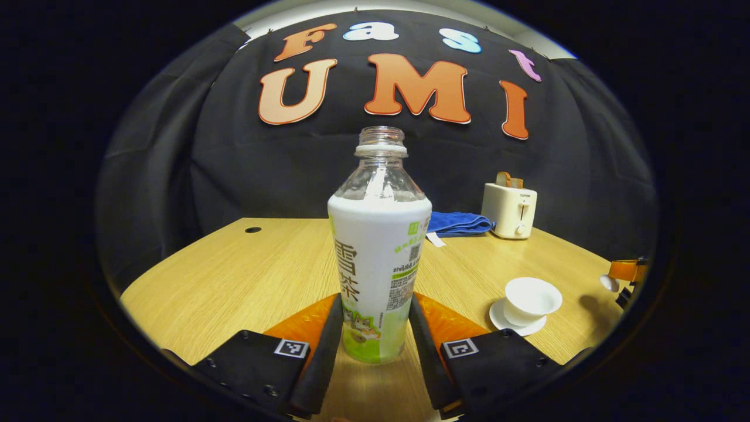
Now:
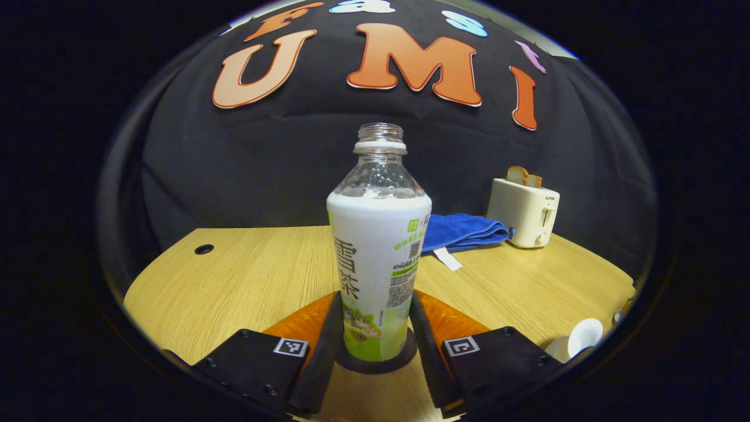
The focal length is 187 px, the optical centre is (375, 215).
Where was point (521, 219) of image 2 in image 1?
[501, 214]
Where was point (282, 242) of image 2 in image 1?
[313, 229]
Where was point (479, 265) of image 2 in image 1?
[465, 250]
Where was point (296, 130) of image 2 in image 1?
[326, 146]
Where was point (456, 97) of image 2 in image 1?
[449, 117]
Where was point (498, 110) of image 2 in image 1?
[488, 124]
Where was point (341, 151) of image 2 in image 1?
hidden
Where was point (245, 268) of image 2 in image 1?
[286, 243]
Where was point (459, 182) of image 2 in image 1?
[455, 187]
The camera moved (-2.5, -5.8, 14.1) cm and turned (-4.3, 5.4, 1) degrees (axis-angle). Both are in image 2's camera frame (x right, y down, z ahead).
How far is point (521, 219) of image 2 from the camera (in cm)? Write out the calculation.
In image 1: (501, 214)
Lens distortion: too large to triangulate
Estimated depth ≈ 36.2 cm
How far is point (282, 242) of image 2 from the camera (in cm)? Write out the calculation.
In image 1: (313, 229)
Lens distortion: too large to triangulate
Estimated depth ≈ 38.4 cm
